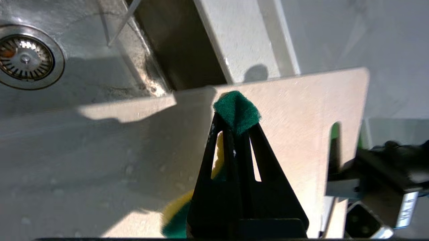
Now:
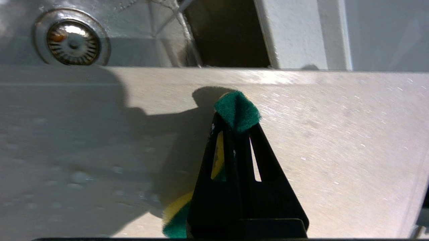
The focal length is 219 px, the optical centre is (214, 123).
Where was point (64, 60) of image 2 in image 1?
[16, 75]
